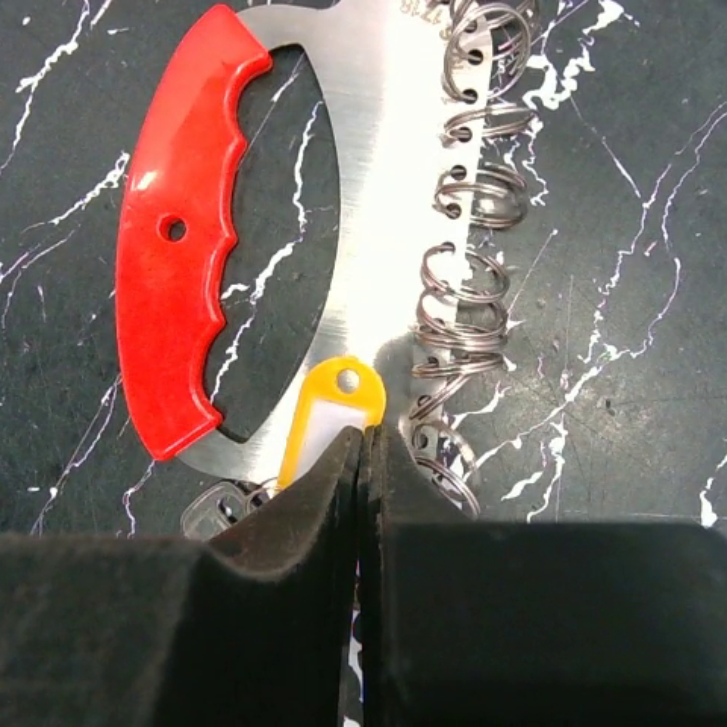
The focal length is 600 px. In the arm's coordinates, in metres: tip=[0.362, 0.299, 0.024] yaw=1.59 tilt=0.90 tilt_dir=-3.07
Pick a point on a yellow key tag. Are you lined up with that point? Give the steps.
Yellow key tag: at (323, 417)
Going straight down, the gripper lands at: (366, 433)
Offset right in the picture ≈ -0.011 m
Offset up in the picture ≈ 0.004 m
Picture right, in the arm's axes = (cos(yaw), sin(yaw)) = (cos(1.59), sin(1.59)) = (-0.019, 1.000)
Picture up, in the arm's axes = (-sin(yaw), cos(yaw)) = (-1.000, -0.019)
Move = offset right * picture right + offset up * picture up = -0.011 * (-0.019, 1.000) + 0.004 * (-1.000, -0.019) = (-0.004, -0.011) m
Target = tip + move = (0.362, 0.299) + (-0.004, -0.011) = (0.358, 0.288) m
Distance to move = sqrt((-0.004)^2 + (-0.011)^2) = 0.012 m
Lined up (within 0.02 m)? 0.012 < 0.02, so yes
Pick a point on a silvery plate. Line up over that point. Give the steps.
Silvery plate: at (367, 152)
Going straight down, the gripper lands at: (366, 433)
Offset right in the picture ≈ 0.000 m
Offset up in the picture ≈ 0.073 m
Picture right, in the arm's axes = (cos(yaw), sin(yaw)) = (cos(1.59), sin(1.59)) = (-0.019, 1.000)
Picture up, in the arm's axes = (-sin(yaw), cos(yaw)) = (-1.000, -0.019)
Move = offset right * picture right + offset up * picture up = 0.000 * (-0.019, 1.000) + 0.073 * (-1.000, -0.019) = (-0.073, -0.001) m
Target = tip + move = (0.362, 0.299) + (-0.073, -0.001) = (0.289, 0.298) m
Distance to move = sqrt((-0.073)^2 + (-0.001)^2) = 0.073 m
Lined up already (within 0.02 m)? 0.073 >= 0.02, so no
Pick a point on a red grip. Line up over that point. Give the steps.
Red grip: at (185, 227)
Going straight down, the gripper lands at: (366, 433)
Offset right in the picture ≈ -0.046 m
Offset up in the picture ≈ 0.053 m
Picture right, in the arm's axes = (cos(yaw), sin(yaw)) = (cos(1.59), sin(1.59)) = (-0.019, 1.000)
Picture up, in the arm's axes = (-sin(yaw), cos(yaw)) = (-1.000, -0.019)
Move = offset right * picture right + offset up * picture up = -0.046 * (-0.019, 1.000) + 0.053 * (-1.000, -0.019) = (-0.052, -0.047) m
Target = tip + move = (0.362, 0.299) + (-0.052, -0.047) = (0.310, 0.252) m
Distance to move = sqrt((-0.052)^2 + (-0.047)^2) = 0.070 m
Lined up already (within 0.02 m)? 0.070 >= 0.02, so no
